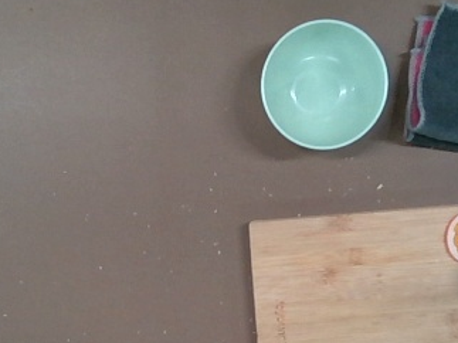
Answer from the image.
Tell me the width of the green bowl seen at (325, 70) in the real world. 11.9 cm.
